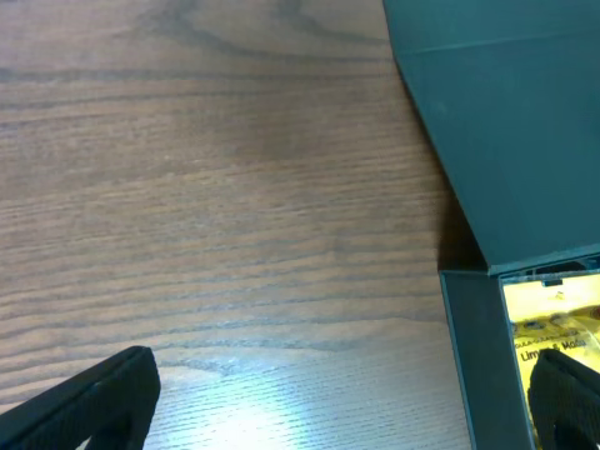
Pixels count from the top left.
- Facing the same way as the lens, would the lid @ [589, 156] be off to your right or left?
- right
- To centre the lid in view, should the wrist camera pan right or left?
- right
